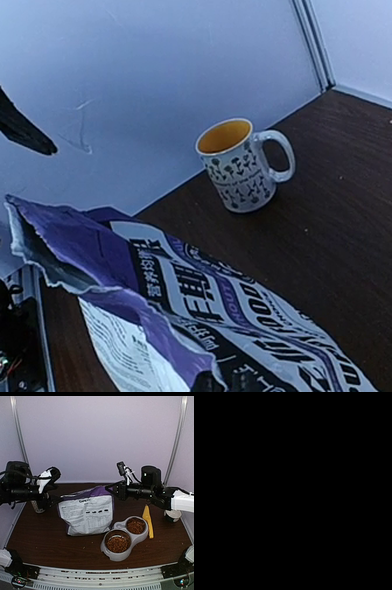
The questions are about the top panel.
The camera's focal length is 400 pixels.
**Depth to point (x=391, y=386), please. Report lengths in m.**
0.315 meters

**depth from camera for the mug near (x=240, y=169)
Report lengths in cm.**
54.7 centimeters

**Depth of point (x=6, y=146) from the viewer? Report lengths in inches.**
25.5 inches

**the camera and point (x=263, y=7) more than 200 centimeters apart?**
no

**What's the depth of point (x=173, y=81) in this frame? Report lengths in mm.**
714 millimeters

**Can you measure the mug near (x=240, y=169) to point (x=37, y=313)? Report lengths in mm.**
416 millimeters

